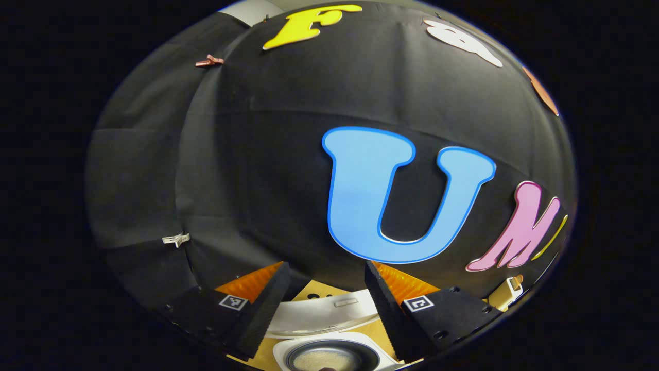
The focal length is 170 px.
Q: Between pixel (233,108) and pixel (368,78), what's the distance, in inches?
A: 13.7 in
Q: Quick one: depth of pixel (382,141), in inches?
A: 10.2 in
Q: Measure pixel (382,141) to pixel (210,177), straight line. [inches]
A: 18.9 in
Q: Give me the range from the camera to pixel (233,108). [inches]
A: 13.5 in
